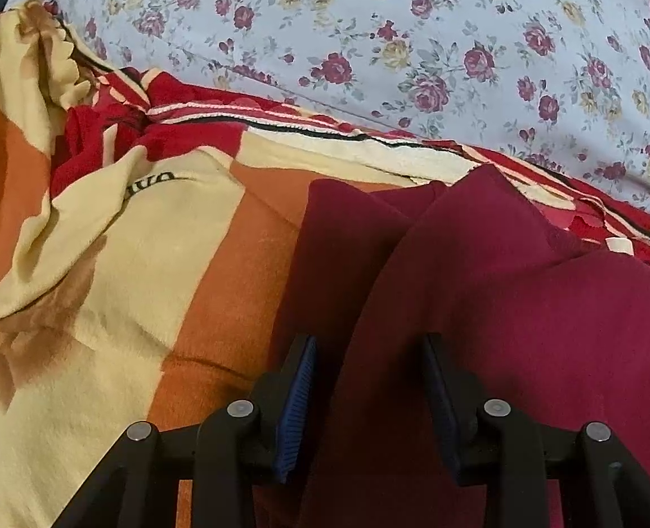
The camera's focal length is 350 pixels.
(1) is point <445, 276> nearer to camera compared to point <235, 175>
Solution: yes
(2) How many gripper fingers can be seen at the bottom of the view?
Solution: Two
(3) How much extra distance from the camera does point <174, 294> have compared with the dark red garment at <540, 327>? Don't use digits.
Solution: three centimetres
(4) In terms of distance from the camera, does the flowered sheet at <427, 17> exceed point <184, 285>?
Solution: yes
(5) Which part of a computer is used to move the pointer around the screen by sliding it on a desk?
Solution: The mouse
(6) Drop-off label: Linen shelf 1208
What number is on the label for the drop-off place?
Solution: 1208
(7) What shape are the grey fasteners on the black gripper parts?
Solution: They are round.
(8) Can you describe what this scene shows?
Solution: Soft fabrics are spread out in front of a two-fingered gripper. A plain dark red cloth lies over a blanket or similar cloth with cream, orange and red areas, and a pale sheet with a flower print is behind them.
